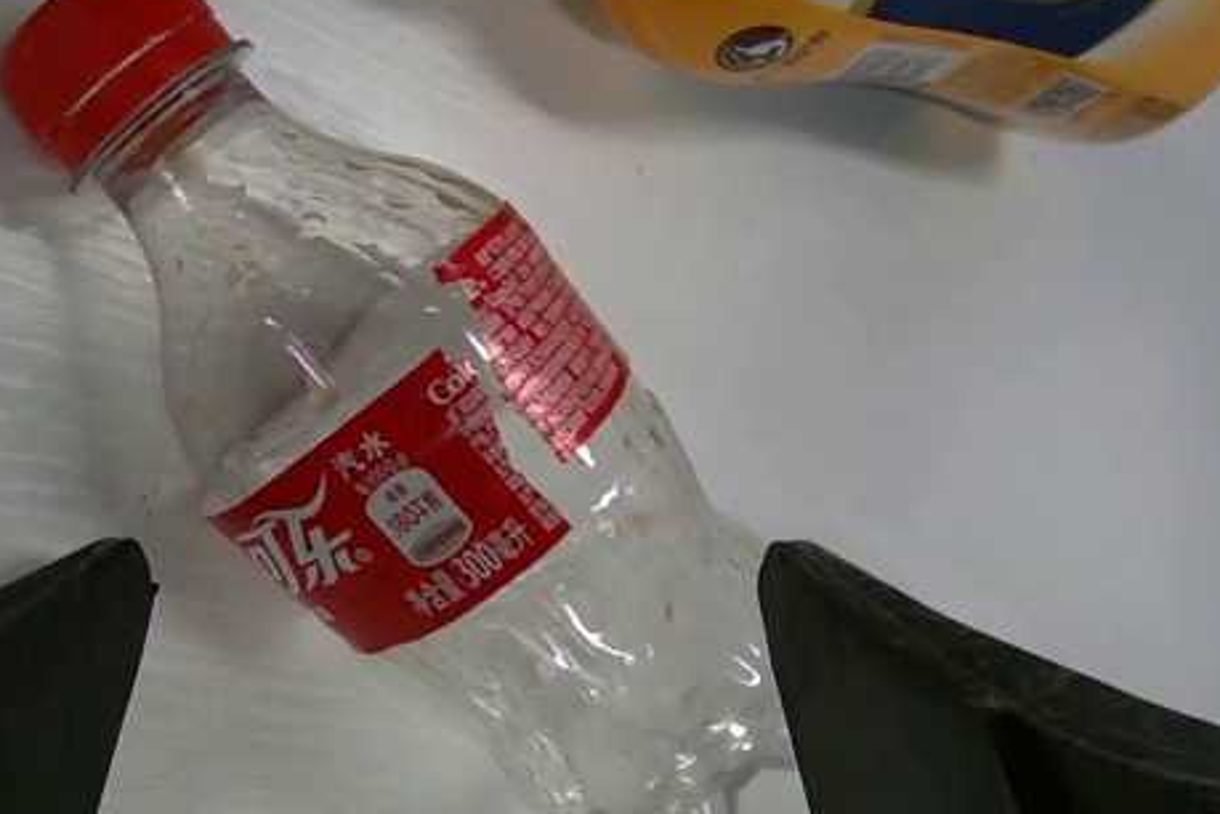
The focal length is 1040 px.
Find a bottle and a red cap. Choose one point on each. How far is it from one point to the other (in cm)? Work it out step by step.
Bottle: at (421, 437), depth: about 13.1 cm
Red cap: at (126, 30), depth: about 13.0 cm
Difference across the image: about 6.3 cm
Depth difference = 13.1 - 13.0 = 0.1 cm
Straight-line distance = sqrt(difference across the image^2 + depth difference^2) = sqrt(6.3^2 + 0.1^2) = 6.3 cm
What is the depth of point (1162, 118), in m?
0.26
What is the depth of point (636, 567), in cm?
14.8
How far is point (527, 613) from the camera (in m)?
0.14
